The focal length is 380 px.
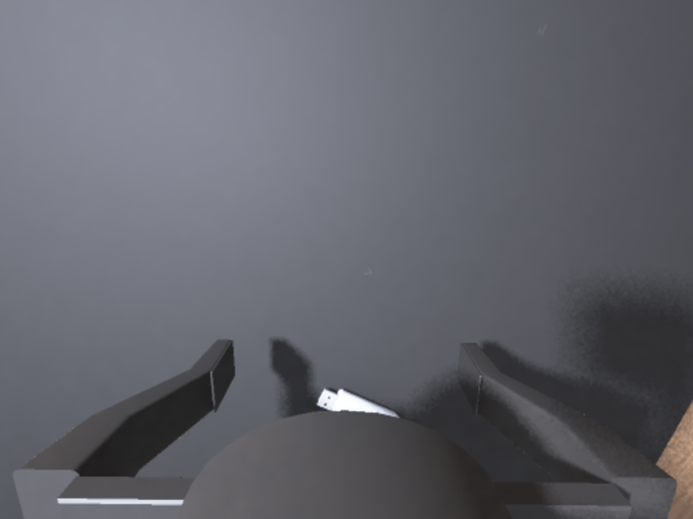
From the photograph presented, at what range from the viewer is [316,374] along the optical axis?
16.9 centimetres

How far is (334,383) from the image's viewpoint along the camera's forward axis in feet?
0.56

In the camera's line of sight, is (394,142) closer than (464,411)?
Yes

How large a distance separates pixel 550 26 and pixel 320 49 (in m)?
0.08

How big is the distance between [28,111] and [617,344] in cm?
25.5

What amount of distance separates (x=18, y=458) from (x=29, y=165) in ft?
0.44

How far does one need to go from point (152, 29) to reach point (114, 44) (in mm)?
15

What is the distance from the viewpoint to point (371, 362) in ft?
0.55

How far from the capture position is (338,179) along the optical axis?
0.491ft

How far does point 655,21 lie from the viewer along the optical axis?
13.7 cm

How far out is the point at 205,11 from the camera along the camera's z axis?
0.446 feet

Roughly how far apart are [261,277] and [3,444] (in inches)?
5.76

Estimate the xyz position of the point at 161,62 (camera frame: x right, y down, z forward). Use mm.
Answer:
(-67, -72, 140)

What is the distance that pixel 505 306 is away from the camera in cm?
16.2

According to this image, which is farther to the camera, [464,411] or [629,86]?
[464,411]

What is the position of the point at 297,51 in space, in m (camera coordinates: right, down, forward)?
(-0.018, -0.076, 0.139)

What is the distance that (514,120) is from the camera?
0.475 feet

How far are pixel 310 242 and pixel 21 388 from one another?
0.477ft

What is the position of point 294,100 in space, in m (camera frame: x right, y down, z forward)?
(-0.019, -0.059, 0.143)

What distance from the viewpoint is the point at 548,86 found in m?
0.14
